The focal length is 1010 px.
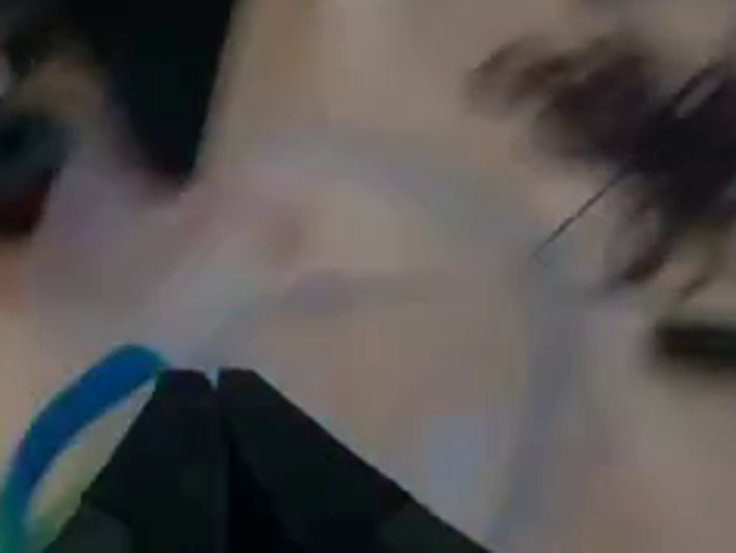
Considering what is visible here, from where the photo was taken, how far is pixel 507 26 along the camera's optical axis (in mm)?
531

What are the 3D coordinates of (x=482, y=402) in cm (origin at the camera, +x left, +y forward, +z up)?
(-3.9, 38.3, -4.5)

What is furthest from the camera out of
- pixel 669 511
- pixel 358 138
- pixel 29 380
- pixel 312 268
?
pixel 358 138

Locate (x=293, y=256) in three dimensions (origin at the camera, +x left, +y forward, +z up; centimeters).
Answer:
(3.3, 43.4, 0.9)

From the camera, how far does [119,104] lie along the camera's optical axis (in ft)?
0.651

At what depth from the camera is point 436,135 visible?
0.480m

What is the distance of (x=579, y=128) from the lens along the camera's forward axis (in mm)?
475

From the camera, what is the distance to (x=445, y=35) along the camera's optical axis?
531 mm

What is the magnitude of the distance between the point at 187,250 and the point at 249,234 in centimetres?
2.8

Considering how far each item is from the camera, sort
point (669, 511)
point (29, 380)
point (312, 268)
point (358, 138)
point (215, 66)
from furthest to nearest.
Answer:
point (358, 138), point (312, 268), point (29, 380), point (669, 511), point (215, 66)

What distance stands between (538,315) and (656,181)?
8.6 cm

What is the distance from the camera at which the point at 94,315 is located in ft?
1.362

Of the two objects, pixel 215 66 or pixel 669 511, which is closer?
pixel 215 66

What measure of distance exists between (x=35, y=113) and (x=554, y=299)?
245 millimetres

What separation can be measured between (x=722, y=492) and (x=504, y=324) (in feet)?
0.304

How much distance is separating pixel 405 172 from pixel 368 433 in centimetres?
13.8

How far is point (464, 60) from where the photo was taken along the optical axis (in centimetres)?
51.6

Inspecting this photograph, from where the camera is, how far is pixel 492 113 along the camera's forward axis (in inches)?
19.18

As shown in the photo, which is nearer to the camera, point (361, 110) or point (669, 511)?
point (669, 511)

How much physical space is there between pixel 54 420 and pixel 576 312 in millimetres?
203

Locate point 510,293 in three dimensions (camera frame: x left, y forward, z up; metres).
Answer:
(-0.053, 0.415, -0.006)

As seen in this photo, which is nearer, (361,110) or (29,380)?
(29,380)

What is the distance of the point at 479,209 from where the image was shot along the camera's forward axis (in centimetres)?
44.8
